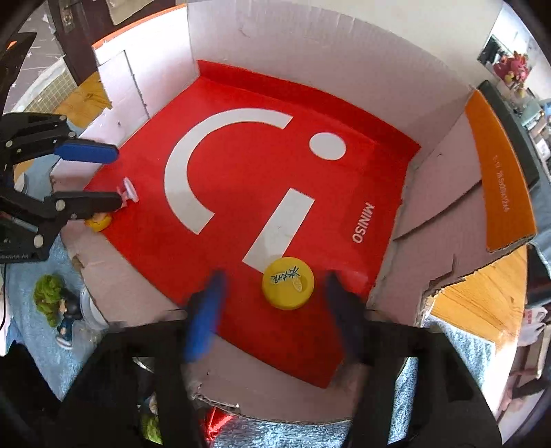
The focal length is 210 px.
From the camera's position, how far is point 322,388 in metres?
0.106

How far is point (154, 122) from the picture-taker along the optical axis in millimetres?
173

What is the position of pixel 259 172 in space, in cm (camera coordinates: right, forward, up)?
(-1.1, 15.8, 4.2)

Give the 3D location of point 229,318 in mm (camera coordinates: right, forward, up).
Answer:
(-28, 121, -56)

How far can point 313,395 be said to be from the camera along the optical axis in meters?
0.103

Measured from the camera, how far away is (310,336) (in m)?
0.119

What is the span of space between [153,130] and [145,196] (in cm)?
7.7

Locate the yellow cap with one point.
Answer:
[288, 283]

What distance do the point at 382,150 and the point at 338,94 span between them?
67 millimetres

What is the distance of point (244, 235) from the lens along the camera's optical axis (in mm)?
140

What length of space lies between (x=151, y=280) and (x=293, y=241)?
0.102m

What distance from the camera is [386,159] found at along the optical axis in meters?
0.171

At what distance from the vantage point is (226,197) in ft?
0.490

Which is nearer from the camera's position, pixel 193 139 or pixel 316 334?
pixel 316 334

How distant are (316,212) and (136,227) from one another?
136 millimetres

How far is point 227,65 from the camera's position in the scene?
0.173 metres
